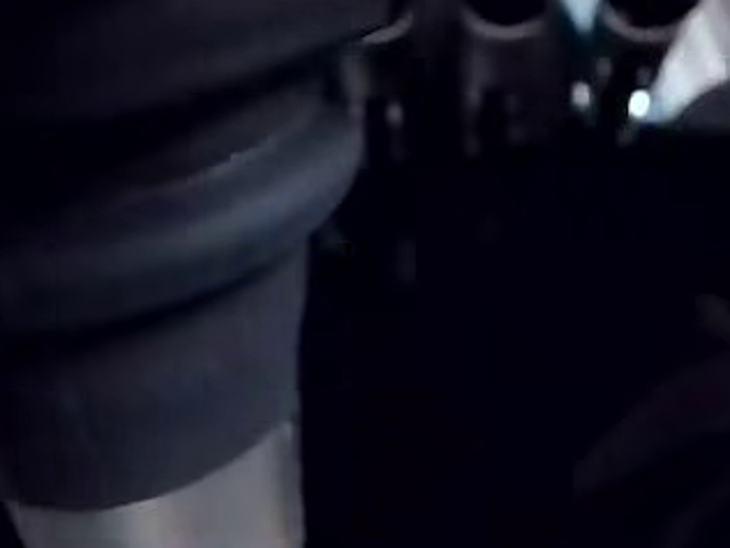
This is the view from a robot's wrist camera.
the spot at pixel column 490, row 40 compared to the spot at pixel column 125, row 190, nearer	The spot at pixel column 125, row 190
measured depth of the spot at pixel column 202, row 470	0.07 meters
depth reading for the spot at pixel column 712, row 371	0.10 meters
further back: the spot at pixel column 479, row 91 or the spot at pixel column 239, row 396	The spot at pixel column 479, row 91
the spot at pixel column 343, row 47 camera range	0.05 meters
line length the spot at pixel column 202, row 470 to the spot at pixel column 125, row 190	0.03 meters
